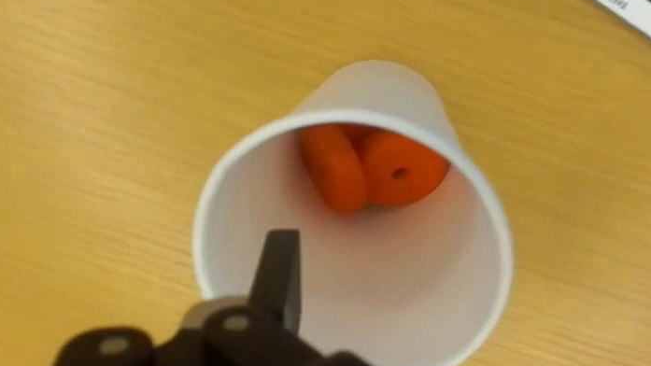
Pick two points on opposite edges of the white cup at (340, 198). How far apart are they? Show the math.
Physical span ≈ 8.2 cm
Opposite edges: (230, 149), (511, 274)
Apparent span = √((511 − 230)² + (274 − 149)²) = 308 px
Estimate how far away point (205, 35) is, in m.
0.28
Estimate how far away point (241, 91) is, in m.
0.29
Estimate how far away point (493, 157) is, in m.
0.29
